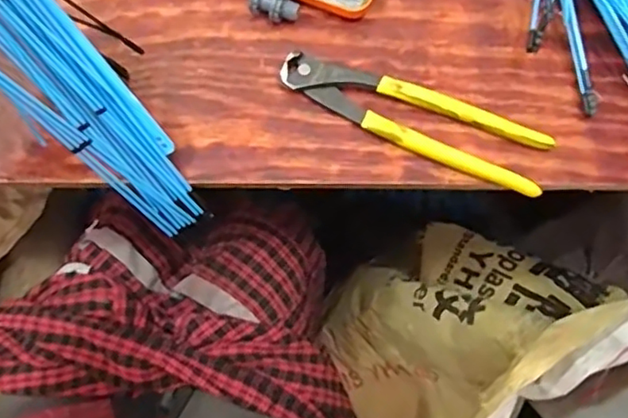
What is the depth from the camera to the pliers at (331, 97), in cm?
45.7
